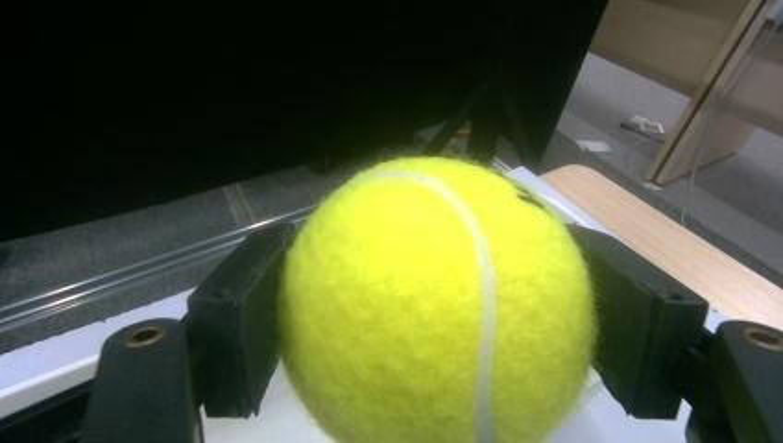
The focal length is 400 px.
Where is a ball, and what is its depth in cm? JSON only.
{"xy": [436, 316], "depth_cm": 6.5}
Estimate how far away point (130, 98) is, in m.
0.966
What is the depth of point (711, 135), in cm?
148.5
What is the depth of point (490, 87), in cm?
134.6
